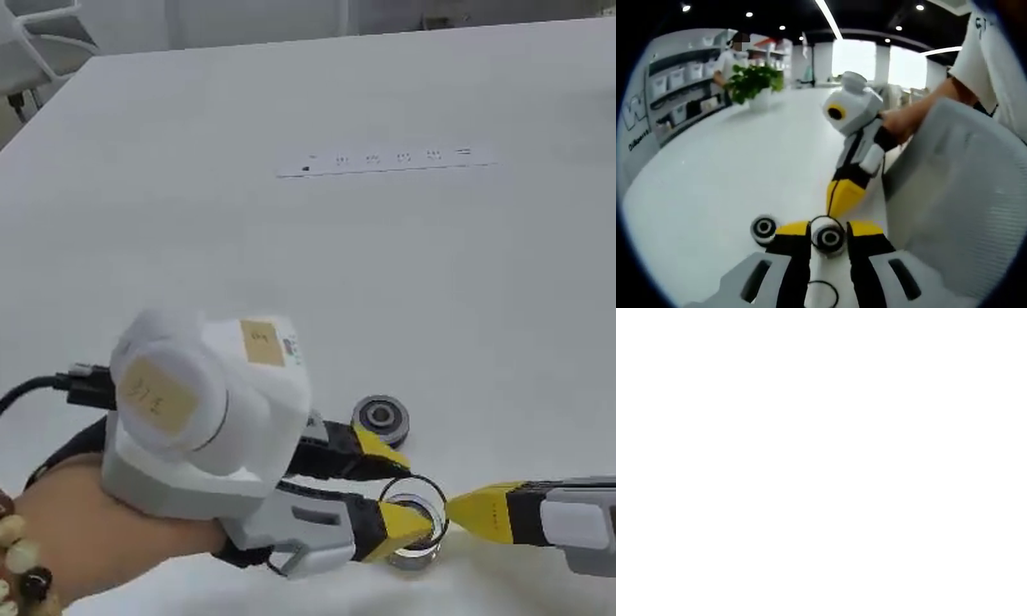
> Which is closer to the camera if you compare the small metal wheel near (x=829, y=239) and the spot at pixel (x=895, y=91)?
The small metal wheel near (x=829, y=239)
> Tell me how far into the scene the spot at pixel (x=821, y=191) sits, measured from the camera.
22.1cm
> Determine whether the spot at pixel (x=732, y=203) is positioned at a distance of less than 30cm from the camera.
Yep
